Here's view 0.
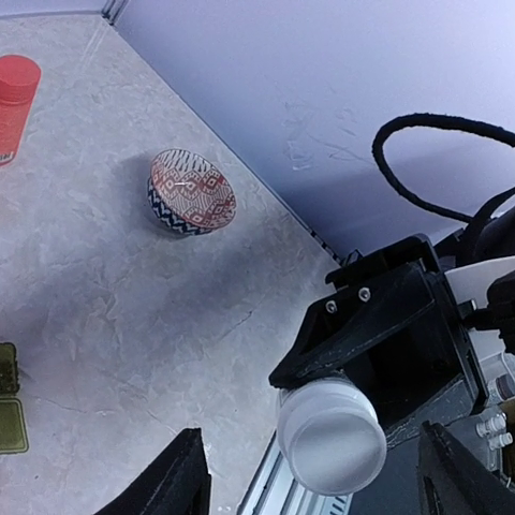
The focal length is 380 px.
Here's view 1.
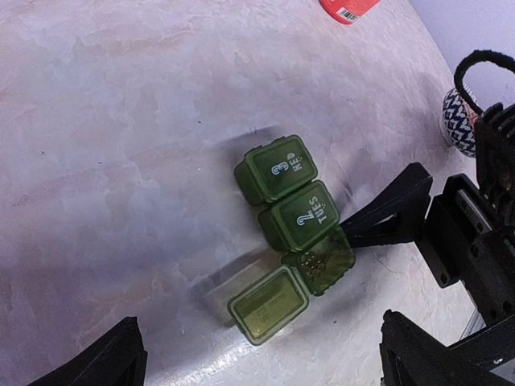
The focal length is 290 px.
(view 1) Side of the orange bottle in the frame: right.
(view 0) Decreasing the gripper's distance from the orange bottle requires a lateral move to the left.
